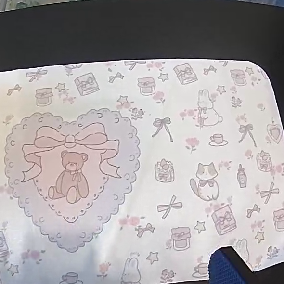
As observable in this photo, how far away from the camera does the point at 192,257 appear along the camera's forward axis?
1.430 feet

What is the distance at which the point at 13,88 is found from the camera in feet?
1.66

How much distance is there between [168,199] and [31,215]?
21.8 cm

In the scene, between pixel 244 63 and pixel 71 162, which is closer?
pixel 71 162

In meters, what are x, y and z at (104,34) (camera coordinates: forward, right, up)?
(0.562, -0.068, 0.216)

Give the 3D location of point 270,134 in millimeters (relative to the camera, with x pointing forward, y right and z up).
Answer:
(520, 241, 17)

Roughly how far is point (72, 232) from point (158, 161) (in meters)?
0.18

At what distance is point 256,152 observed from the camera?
0.51 m

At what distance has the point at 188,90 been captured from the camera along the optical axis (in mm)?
532

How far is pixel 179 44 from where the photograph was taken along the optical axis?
0.57 meters

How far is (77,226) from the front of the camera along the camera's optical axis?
0.43 m

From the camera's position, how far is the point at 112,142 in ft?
1.60

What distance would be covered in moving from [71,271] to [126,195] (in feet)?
0.48

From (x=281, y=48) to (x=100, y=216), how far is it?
528 millimetres

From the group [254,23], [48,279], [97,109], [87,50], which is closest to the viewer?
[48,279]

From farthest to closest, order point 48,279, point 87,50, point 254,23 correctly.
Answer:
point 254,23, point 87,50, point 48,279

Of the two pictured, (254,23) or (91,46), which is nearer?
(91,46)

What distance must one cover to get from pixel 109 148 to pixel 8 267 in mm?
255

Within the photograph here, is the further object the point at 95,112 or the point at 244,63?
the point at 244,63

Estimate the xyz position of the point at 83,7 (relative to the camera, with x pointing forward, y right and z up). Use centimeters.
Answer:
(58.6, -11.3, 29.2)

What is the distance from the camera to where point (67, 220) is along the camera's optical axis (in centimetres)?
43.7

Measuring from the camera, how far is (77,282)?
0.41m

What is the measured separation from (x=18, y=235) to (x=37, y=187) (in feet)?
0.27
